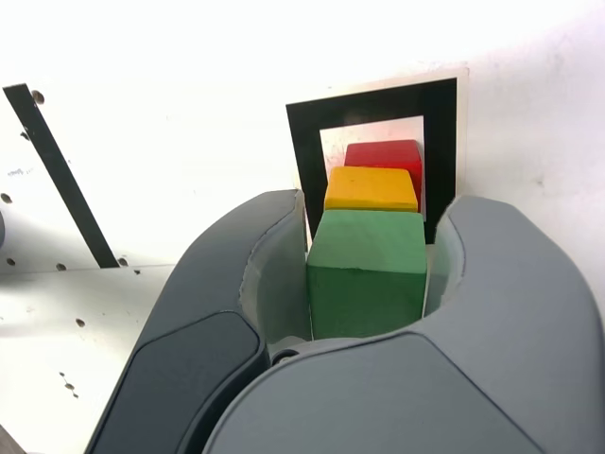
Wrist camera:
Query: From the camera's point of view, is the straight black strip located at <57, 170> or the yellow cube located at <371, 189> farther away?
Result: The straight black strip
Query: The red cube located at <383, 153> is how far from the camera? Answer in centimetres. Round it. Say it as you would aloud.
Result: Twenty-one centimetres
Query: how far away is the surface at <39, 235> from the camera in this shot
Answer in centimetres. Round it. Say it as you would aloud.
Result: Thirty-one centimetres
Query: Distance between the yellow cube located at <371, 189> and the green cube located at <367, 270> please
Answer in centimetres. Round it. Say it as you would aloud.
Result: Six centimetres
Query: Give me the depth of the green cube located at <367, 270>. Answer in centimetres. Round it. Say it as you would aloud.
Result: Twelve centimetres
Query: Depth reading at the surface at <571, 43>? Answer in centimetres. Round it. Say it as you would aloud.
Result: Eighteen centimetres
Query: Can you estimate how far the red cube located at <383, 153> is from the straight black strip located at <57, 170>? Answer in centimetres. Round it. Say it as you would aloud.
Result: Twenty-four centimetres
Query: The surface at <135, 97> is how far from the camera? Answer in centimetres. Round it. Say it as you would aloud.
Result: Twenty-four centimetres
